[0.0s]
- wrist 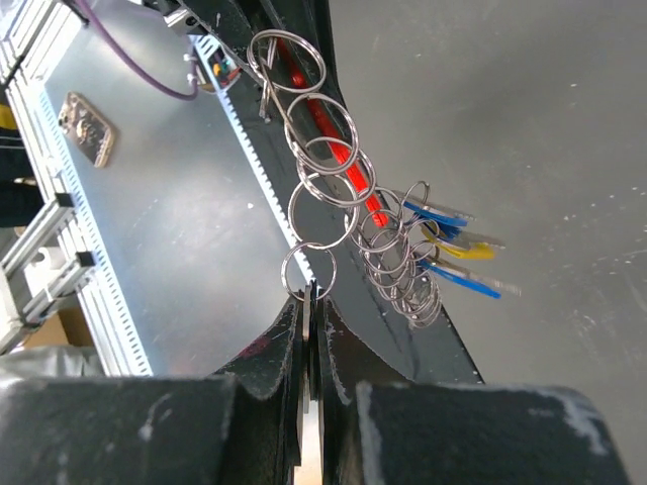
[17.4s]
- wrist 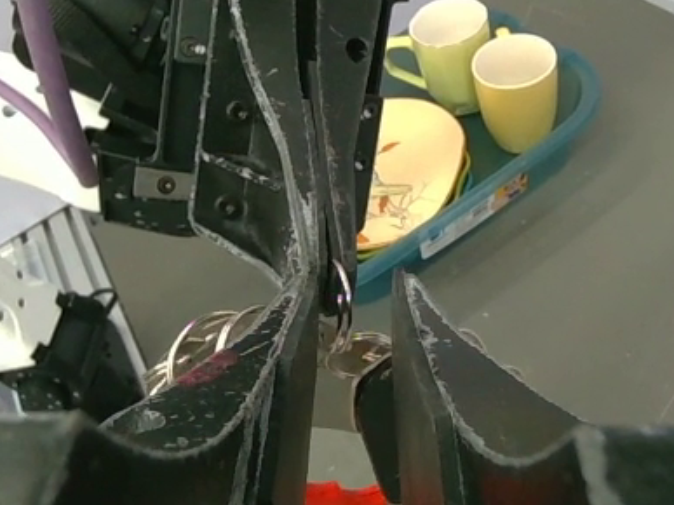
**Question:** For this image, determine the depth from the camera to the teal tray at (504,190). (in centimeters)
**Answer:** Roughly 61.9 centimeters.

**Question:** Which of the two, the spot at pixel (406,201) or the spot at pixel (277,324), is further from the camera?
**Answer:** The spot at pixel (406,201) is deeper.

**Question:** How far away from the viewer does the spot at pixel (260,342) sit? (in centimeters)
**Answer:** Looks like 10.6 centimeters.

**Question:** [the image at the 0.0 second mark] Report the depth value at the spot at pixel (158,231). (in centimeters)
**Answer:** 60.0 centimeters.

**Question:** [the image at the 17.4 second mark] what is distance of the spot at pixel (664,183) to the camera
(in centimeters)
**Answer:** About 63.4 centimeters from the camera.

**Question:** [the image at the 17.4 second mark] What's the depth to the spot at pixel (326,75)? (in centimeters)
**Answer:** 18.7 centimeters or so.

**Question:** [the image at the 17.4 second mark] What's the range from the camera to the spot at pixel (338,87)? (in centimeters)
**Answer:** That's 18.7 centimeters.

